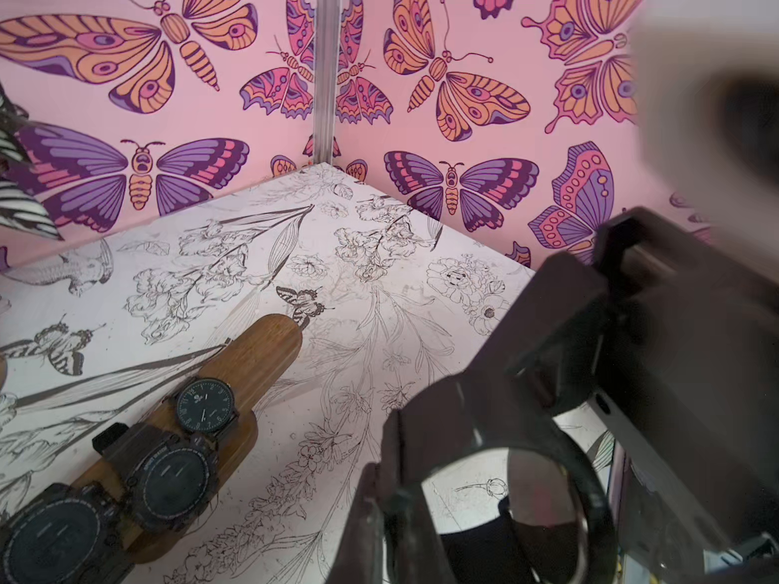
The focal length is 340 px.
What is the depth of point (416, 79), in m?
0.63
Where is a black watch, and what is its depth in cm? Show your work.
Pixel: (165, 466)
Opposite edges: (142, 422), (191, 520)
Span in pixels = √((191 - 142)² + (520 - 422)²) = 110 px
Real span ≈ 6.9 cm
Distance = focal length · real span / span in pixels = 340 · 6.9 / 110 = 21.3 cm
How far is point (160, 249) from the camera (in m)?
0.50
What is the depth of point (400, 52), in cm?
62.6
